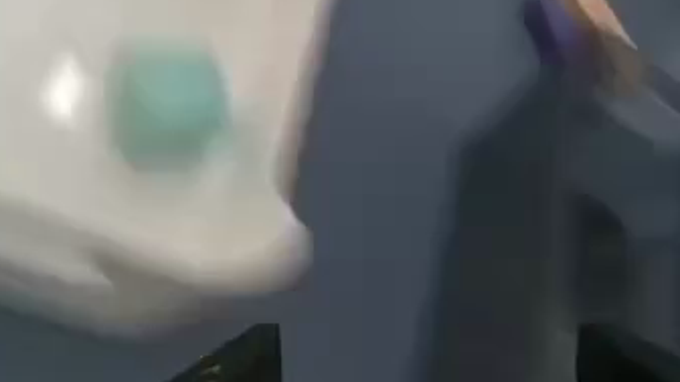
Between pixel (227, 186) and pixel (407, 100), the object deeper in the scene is pixel (407, 100).
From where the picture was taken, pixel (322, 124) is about 0.287m away.
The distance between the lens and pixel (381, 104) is 0.309m.
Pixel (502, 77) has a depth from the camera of 0.361m.
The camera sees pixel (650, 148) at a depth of 0.319m.
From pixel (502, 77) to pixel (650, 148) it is 0.087m.
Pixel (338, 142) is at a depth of 0.287m.
